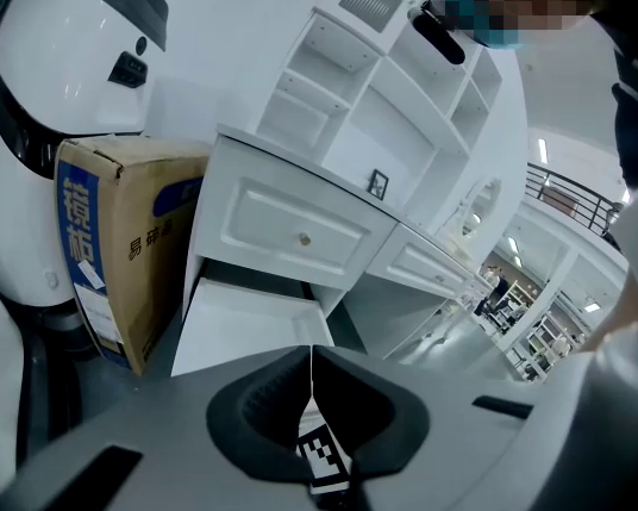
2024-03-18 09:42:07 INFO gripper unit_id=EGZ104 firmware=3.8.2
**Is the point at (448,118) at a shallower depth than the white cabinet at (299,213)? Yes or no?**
No.

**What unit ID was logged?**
The logged unit ID is EGZ104.

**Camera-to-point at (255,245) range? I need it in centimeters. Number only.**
33.8

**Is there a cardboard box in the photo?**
Yes, a brown cardboard box stands on the left.

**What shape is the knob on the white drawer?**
The knob is round.

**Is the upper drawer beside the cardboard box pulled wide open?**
No, it's shut.

